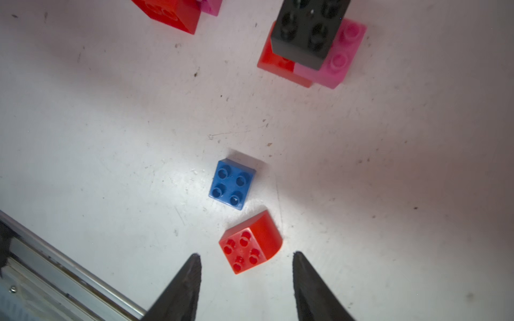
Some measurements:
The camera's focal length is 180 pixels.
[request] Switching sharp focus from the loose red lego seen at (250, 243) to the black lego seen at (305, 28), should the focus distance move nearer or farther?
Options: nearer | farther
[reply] nearer
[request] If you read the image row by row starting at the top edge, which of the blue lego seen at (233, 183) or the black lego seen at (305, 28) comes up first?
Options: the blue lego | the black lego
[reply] the black lego
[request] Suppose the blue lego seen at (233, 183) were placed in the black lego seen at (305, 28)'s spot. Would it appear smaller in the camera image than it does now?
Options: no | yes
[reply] no
